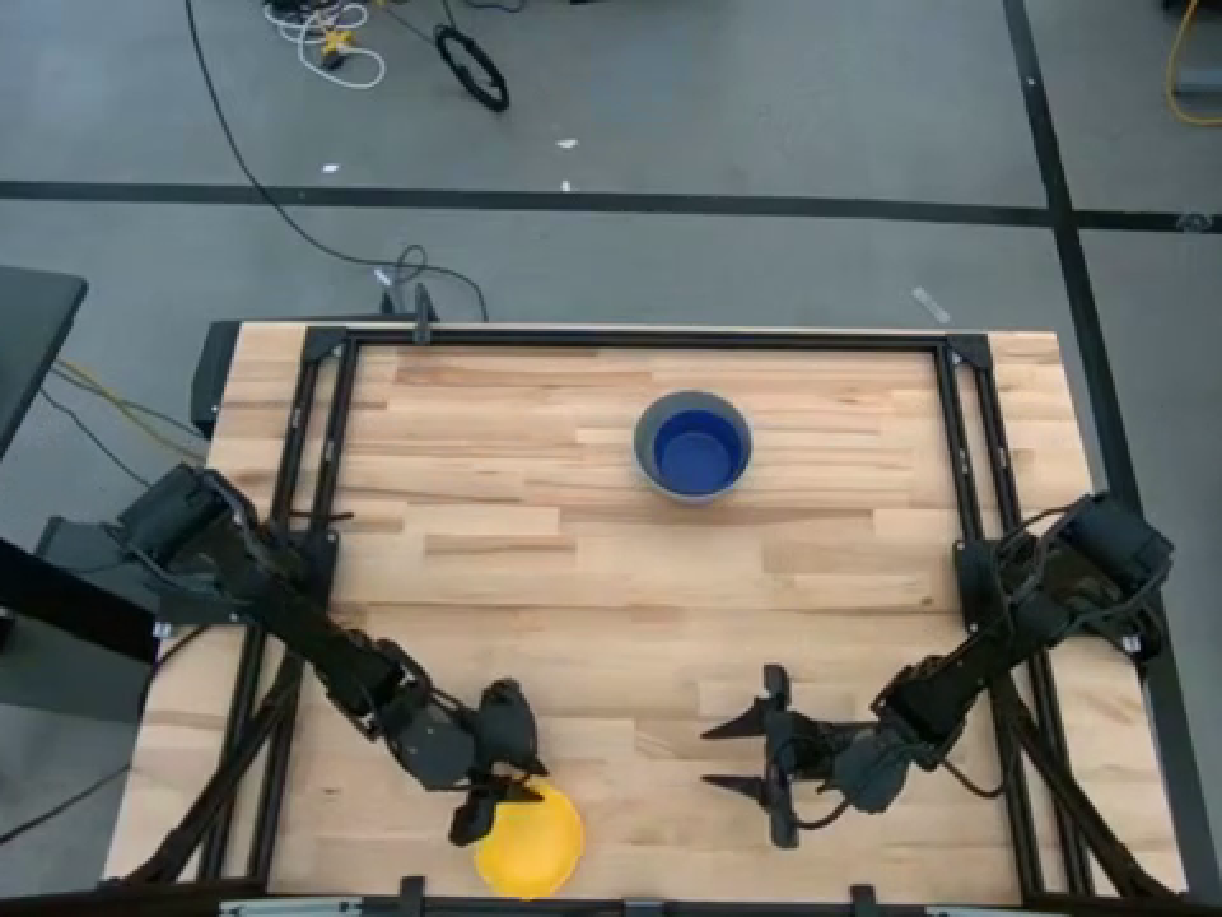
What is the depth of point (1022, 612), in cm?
67.5
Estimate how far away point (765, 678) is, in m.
0.87
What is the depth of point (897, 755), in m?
0.73
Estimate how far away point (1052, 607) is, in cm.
66.8
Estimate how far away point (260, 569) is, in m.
0.68
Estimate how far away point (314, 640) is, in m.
0.74
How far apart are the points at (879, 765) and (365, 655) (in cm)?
49.2
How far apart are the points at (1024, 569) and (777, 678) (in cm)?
29.4
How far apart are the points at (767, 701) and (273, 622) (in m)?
0.50
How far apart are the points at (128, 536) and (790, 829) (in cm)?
65.6
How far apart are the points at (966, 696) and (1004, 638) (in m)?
0.09
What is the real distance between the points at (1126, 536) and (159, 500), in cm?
78.3
